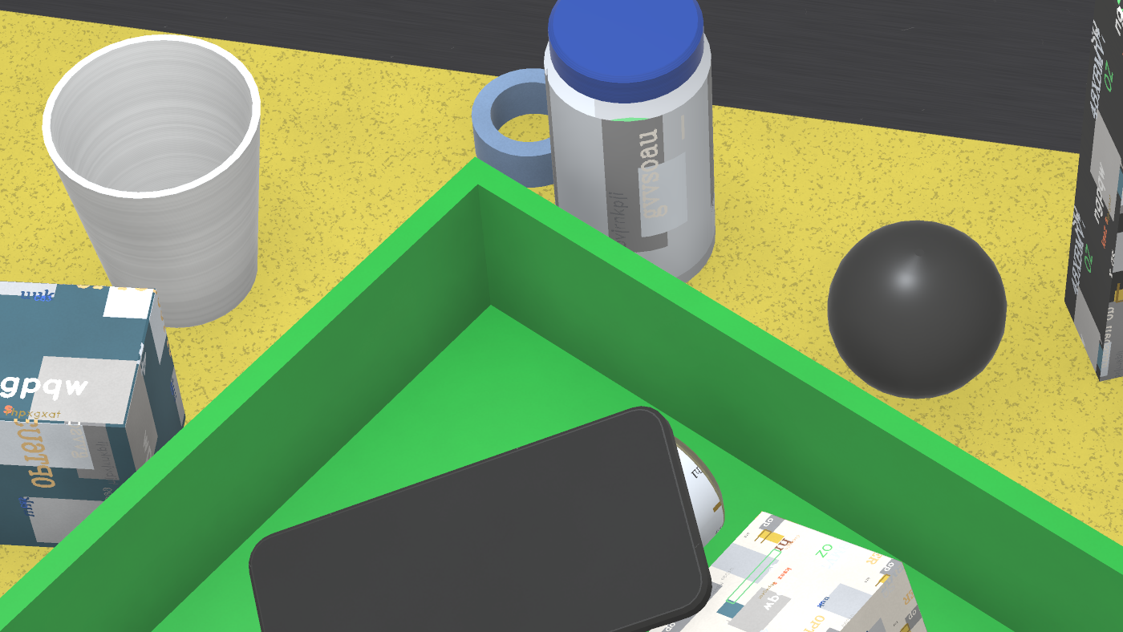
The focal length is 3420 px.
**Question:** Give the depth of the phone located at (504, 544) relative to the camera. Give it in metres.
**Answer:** 1.1 metres

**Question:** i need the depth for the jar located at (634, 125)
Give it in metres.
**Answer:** 1.2 metres

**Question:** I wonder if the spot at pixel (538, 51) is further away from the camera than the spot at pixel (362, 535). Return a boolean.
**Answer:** true

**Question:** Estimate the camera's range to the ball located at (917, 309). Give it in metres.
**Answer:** 1.2 metres

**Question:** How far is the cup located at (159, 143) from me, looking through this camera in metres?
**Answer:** 1.3 metres

